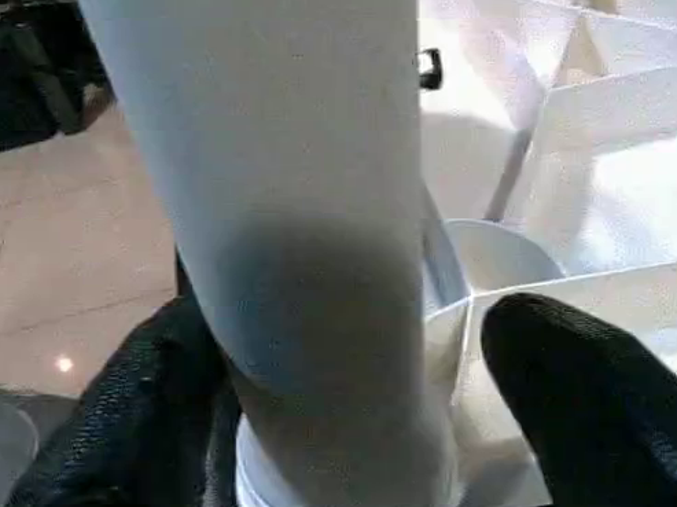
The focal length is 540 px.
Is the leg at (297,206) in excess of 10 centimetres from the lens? No
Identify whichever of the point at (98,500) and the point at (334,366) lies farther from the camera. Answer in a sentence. Comparing the point at (334,366) and the point at (98,500), the more distant object is the point at (334,366).
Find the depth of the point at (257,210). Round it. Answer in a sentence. In this image, the depth of the point at (257,210) is roughly 7 centimetres.
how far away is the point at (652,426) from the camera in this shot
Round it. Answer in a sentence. Looking through the camera, the point at (652,426) is about 7 centimetres away.
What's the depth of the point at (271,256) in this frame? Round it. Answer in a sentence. From where the picture was taken, the point at (271,256) is about 7 centimetres away.
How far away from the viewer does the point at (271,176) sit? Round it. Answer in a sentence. The distance between the lens and the point at (271,176) is 6 centimetres.
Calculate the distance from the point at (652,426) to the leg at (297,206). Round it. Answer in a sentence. The leg at (297,206) lies at a distance from the point at (652,426) of about 5 centimetres.
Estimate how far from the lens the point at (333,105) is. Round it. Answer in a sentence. Along the camera's viewing axis, the point at (333,105) is 6 centimetres out.
